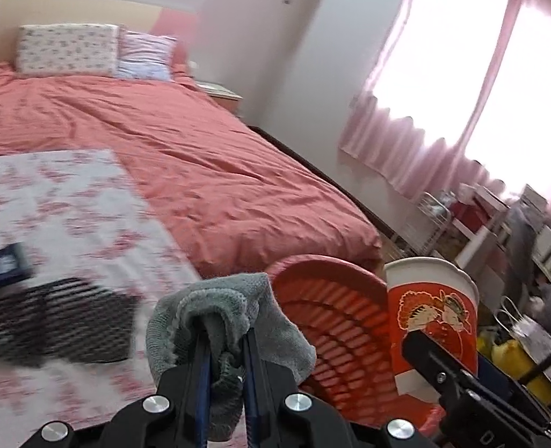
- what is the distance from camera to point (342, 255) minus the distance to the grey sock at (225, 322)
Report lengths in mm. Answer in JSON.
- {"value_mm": 1083}
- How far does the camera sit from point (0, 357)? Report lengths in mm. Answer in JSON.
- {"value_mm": 158}
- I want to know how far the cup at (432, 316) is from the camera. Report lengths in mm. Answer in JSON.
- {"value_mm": 176}
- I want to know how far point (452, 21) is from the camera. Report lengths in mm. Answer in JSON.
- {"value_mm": 1927}
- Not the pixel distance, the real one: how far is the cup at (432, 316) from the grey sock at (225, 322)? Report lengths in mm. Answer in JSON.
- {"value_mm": 132}
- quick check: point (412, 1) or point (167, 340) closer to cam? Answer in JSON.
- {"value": "point (167, 340)"}
